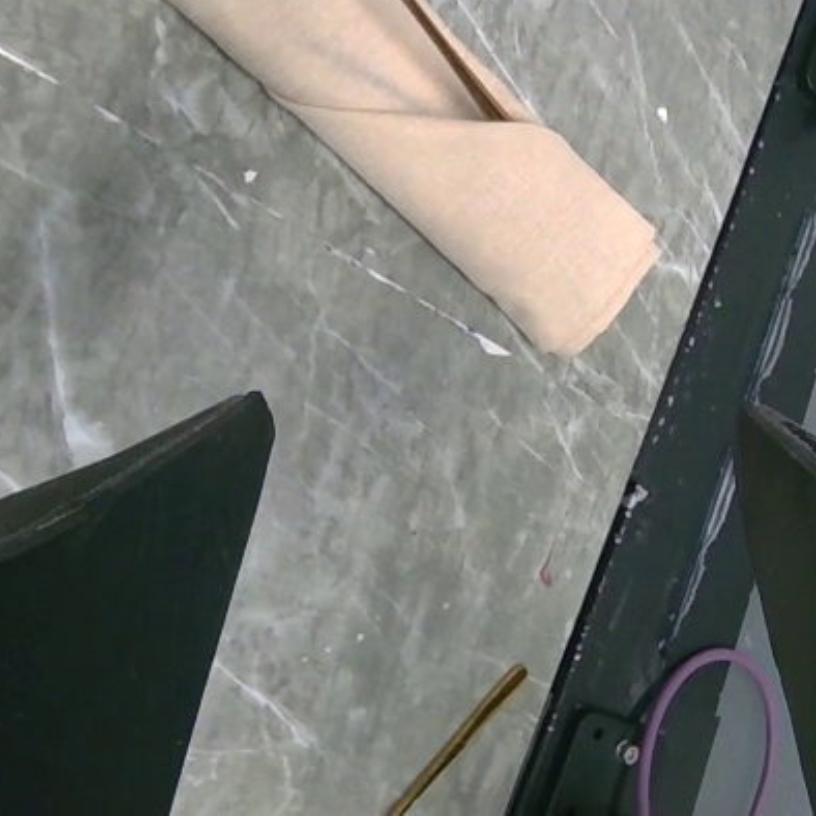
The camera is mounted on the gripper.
from the fingertips, is the case at <409, 114> under 21 inches away
Answer yes or no.
Yes.
What's the range from the camera to the black rail at <781, 237>? I need it in inches.
20.9
How much left-right adjustment before the fingers are lined up with the fork at <413, 3>? I need it in inches. Positive means right.
-1.9
